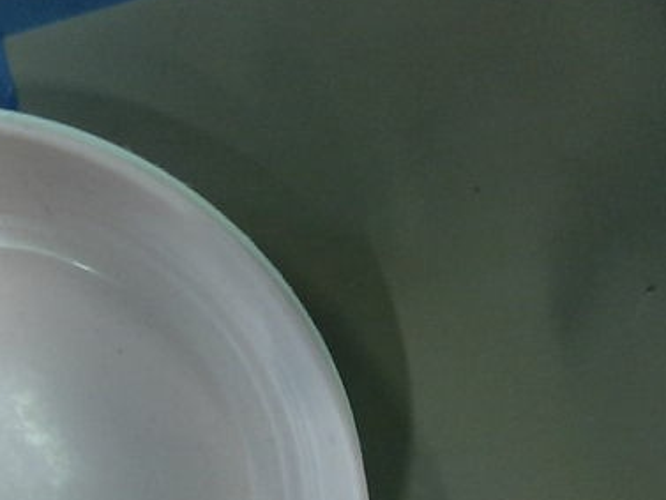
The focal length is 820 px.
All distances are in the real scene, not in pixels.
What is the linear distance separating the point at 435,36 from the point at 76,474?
14.9 centimetres

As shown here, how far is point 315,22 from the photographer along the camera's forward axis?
0.209 metres

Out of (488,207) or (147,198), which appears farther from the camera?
(488,207)

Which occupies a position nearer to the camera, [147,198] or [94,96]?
[147,198]

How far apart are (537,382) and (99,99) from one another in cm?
13.7

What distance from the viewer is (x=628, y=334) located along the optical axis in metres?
0.220

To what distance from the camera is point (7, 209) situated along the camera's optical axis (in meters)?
0.198

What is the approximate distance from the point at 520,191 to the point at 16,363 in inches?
5.49

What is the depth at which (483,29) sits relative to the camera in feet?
0.690

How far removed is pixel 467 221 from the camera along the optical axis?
21.6cm

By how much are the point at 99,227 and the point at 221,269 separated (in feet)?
0.105

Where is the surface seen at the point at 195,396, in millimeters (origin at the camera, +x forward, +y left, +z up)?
(214, 37, -39)

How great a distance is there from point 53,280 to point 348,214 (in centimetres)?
7.8

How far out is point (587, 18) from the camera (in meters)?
0.210

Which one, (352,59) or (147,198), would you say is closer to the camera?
(147,198)

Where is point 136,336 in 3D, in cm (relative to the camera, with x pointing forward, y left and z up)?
(21.1, 5.1, -2.3)

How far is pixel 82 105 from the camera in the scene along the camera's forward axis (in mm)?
211

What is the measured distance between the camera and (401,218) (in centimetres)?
21.5

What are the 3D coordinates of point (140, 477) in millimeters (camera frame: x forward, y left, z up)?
(217, 53, -62)

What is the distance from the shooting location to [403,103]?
0.212 metres

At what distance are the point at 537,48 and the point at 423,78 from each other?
0.029 m
